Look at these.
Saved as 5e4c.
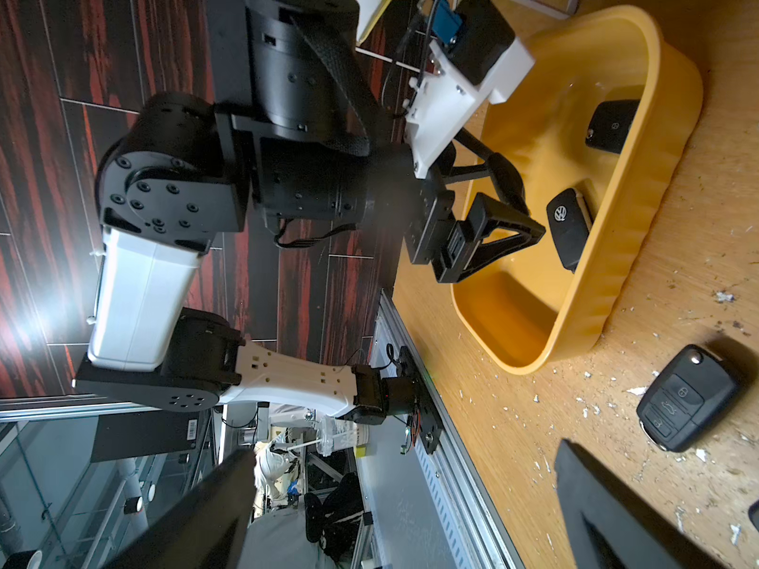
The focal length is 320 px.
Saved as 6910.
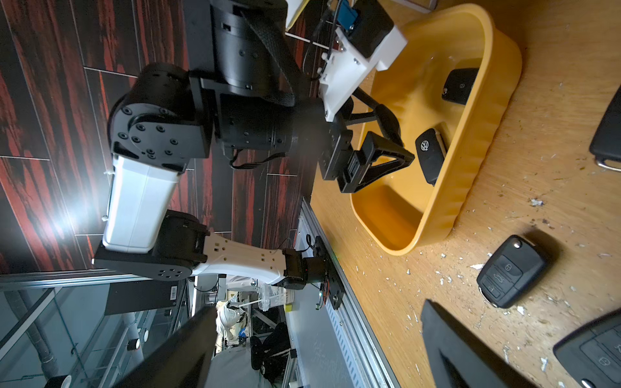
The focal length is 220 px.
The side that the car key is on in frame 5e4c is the right.
